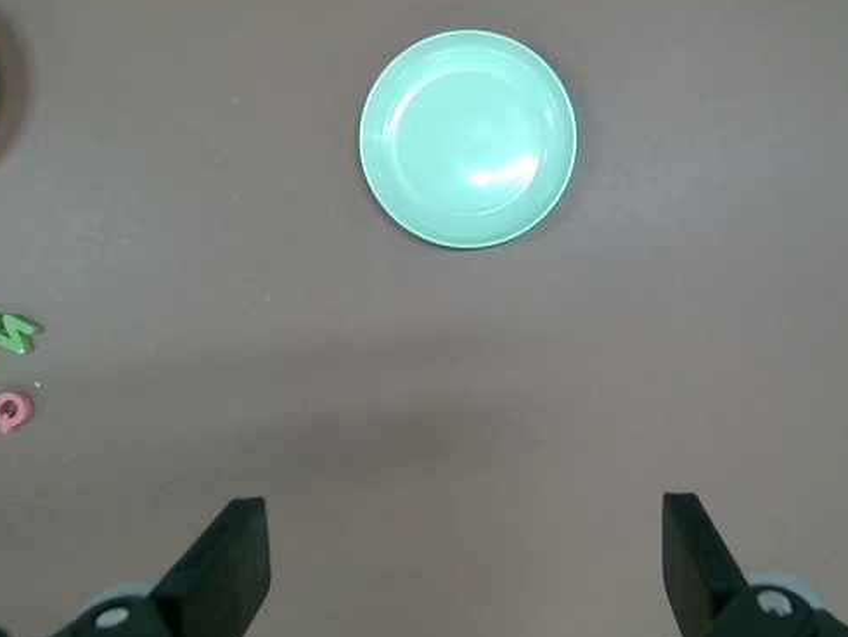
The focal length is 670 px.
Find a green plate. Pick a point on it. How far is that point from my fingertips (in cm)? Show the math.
Where the fingertips would meet: at (465, 506), depth ~ 16.4 cm
Green plate: at (468, 116), depth ~ 62.6 cm
Ahead = object depth - fingertip depth = 62.6 - 16.4 = 46.2 cm
Right of the fingertips ~ -2.8 cm
Down from the fingertips ~ -19.6 cm
Straight-line distance = sqrt(ahead**2 + right**2 + down**2) = sqrt(46.2**2 + (-2.8)**2 + (-19.6)**2) = 50.3 cm
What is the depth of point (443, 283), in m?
0.634
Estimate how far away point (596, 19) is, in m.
0.628
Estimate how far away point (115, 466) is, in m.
0.640
